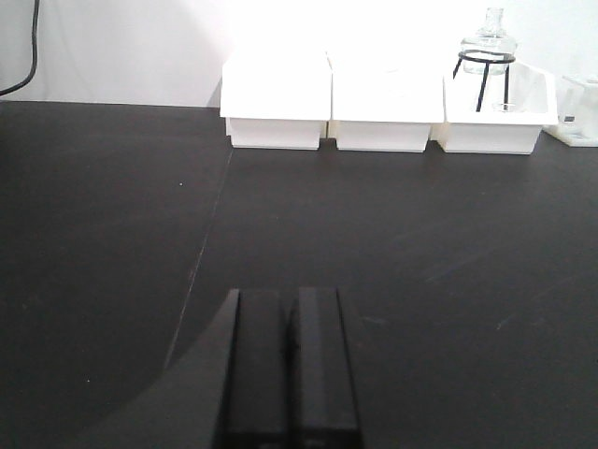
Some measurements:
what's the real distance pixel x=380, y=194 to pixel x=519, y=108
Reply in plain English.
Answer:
Straight line: 0.319 m.
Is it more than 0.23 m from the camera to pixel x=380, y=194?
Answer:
Yep.
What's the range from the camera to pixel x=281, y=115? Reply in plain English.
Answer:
Roughly 0.637 m.
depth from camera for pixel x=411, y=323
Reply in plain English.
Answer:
Its depth is about 0.359 m.
